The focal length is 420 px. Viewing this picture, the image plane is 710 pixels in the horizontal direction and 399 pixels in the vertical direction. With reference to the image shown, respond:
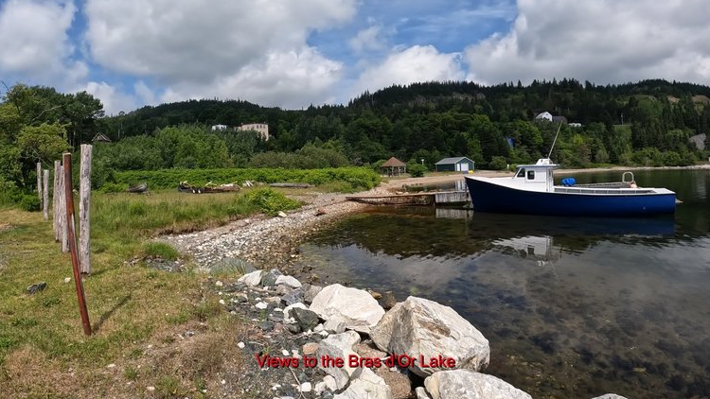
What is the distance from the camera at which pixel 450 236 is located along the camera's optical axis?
2292 centimetres

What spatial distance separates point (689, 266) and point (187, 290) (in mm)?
18208

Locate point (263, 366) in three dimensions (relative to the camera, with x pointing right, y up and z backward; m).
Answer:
(-1.42, -2.60, -6.51)

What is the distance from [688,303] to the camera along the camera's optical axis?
12151 millimetres

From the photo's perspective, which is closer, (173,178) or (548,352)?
(548,352)

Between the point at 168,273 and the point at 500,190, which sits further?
the point at 500,190

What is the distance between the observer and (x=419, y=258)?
17790 millimetres

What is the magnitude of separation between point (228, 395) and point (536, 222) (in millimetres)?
26086

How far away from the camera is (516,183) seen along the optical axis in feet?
100

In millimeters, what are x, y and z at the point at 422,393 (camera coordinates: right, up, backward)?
(1022, -2939, -6346)

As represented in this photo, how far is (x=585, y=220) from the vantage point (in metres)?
28.1

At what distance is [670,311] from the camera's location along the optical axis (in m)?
11.4

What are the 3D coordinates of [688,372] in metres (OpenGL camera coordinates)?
(6.50, -3.38, -8.22)

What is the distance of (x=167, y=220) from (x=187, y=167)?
4099cm

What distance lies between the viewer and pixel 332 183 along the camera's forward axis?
5001 cm

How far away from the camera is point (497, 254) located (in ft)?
61.2

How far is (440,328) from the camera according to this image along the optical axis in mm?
7312

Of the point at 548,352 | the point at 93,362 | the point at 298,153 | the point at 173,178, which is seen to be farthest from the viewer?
the point at 298,153

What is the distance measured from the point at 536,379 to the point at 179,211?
1941 cm

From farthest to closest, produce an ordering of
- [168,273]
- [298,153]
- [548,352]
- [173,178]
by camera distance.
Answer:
[298,153], [173,178], [168,273], [548,352]

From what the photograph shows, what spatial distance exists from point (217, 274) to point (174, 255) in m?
3.14

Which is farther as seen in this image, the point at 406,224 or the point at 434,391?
the point at 406,224

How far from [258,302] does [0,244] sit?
10500 mm
